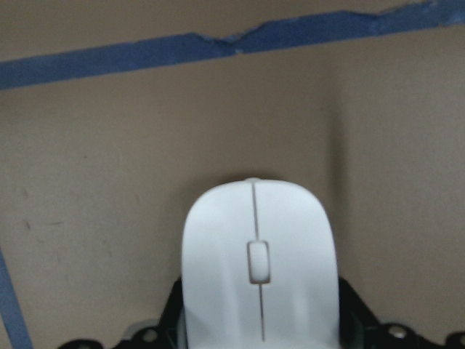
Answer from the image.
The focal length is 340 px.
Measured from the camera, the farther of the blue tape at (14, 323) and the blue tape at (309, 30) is the blue tape at (14, 323).
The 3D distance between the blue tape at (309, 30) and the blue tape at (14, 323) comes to 18.0 centimetres.
